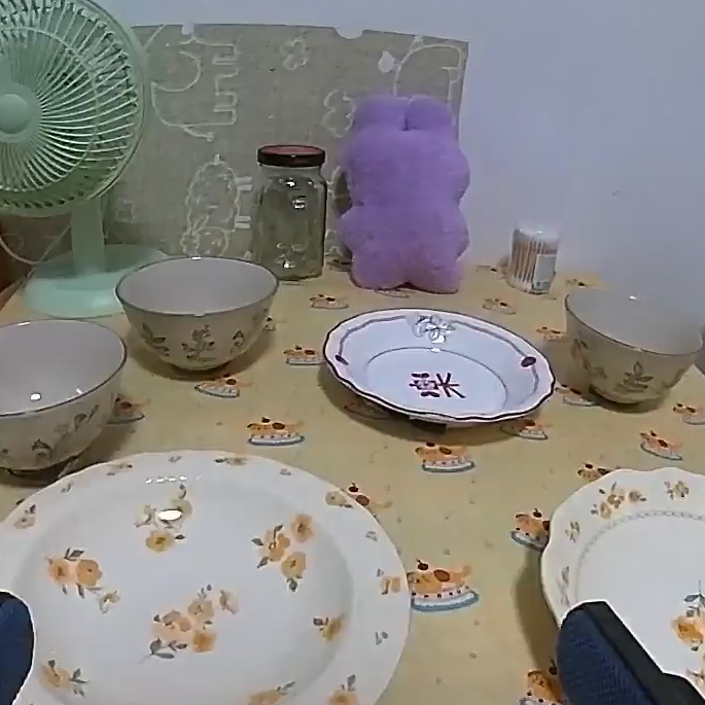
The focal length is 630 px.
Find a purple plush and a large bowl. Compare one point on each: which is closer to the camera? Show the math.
Purple plush: pixel (401, 228), depth: about 62.9 cm
Large bowl: pixel (30, 391), depth: about 40.7 cm
Comparison: 40.7 < 62.9
Closer: large bowl
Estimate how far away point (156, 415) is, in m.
0.45
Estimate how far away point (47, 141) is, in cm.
46.1
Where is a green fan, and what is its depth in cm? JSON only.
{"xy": [36, 108], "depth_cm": 43.9}
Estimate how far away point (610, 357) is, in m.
0.44
